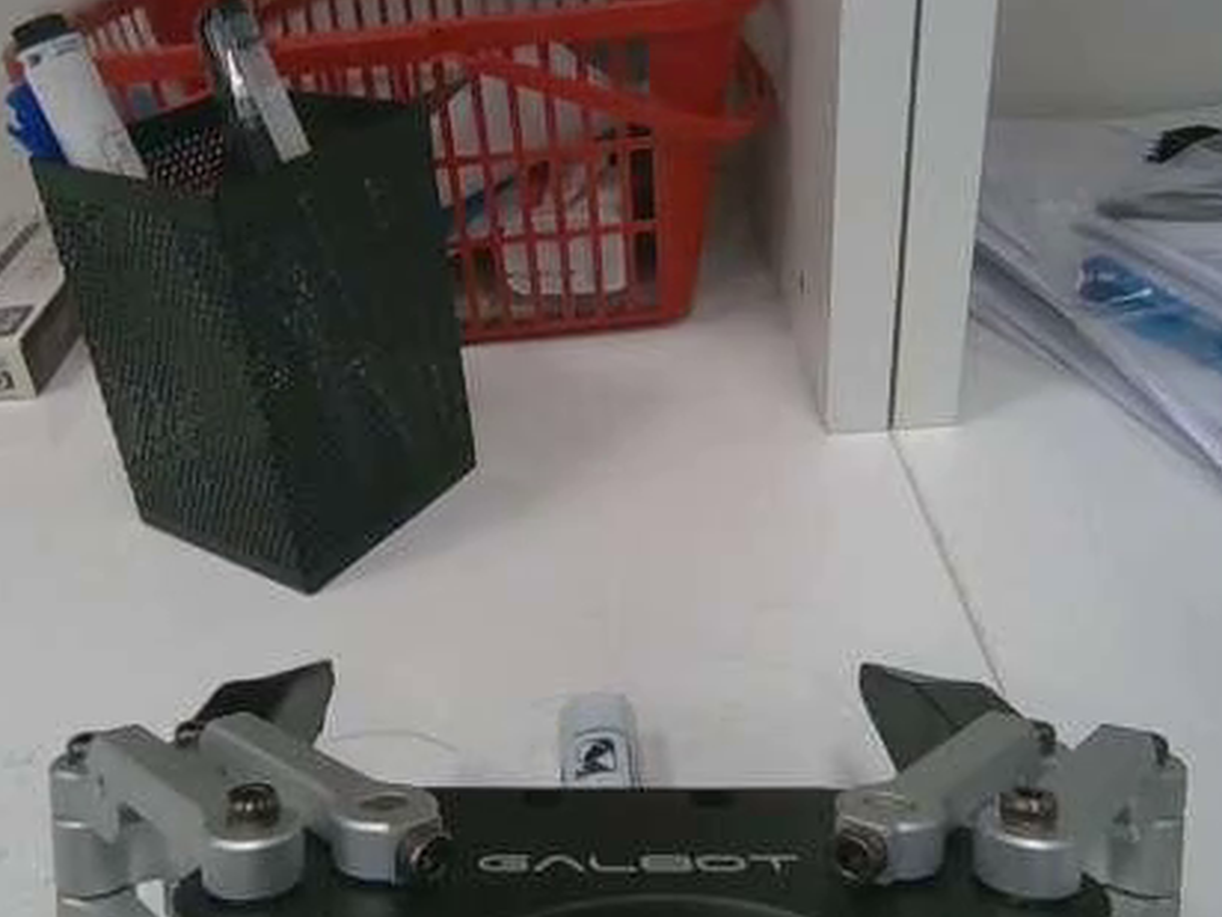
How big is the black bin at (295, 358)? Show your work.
True size ≈ 13.2 cm
Edge pixels: (218, 109), (357, 556)
Apparent size = √((357 − 218)² + (556 − 109)²) = 468 px
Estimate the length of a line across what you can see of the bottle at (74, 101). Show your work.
True size ≈ 3.7 cm
Edge pixels: (34, 18), (108, 171)
Apparent size = √((108 − 34)² + (171 − 18)²) = 170 px
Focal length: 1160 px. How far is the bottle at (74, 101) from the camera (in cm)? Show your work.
Depth = focal length × true size ÷ apparent size = 1160 × 3.7 ÷ 170 = 25.2 cm
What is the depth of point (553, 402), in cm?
37.8
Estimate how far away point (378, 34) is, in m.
0.340
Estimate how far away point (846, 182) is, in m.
0.307
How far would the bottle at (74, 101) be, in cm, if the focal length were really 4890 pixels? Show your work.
Depth = focal length × true size ÷ apparent size = 4890 × 3.7 ÷ 170 = 106.4 cm
